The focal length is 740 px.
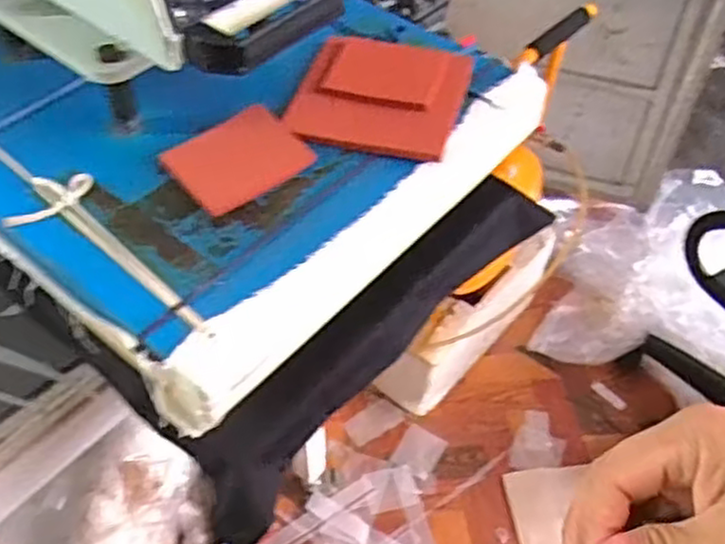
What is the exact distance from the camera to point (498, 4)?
1548mm

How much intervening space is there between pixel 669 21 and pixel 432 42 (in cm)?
101.4

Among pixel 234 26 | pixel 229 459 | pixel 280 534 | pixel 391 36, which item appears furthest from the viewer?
pixel 280 534

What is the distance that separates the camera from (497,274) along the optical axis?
1.481 m

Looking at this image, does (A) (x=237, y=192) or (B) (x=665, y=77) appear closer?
(A) (x=237, y=192)

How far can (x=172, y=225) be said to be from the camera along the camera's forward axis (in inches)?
20.83

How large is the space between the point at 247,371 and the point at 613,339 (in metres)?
1.268

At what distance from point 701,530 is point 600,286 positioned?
57.88 inches

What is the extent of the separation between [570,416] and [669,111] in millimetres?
696

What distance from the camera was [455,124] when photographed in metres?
0.595

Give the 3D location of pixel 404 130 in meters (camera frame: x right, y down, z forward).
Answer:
(0.033, -0.113, 0.584)

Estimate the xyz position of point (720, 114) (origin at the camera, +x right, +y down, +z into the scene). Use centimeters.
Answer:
(105.9, -46.6, 217.8)

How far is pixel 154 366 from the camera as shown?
458 mm

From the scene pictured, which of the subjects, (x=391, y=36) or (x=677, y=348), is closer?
(x=391, y=36)

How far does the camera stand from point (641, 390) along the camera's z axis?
1559mm

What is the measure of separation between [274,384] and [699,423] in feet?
1.137

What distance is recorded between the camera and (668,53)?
1521mm

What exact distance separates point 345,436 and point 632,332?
648 mm

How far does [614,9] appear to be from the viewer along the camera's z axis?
1.497 metres

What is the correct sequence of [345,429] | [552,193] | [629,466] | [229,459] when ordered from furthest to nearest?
[552,193] > [345,429] > [229,459] > [629,466]

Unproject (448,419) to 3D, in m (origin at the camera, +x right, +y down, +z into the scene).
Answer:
(0.181, 0.309, 1.543)

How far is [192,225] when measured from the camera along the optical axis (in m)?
0.529

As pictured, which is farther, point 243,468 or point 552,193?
point 552,193
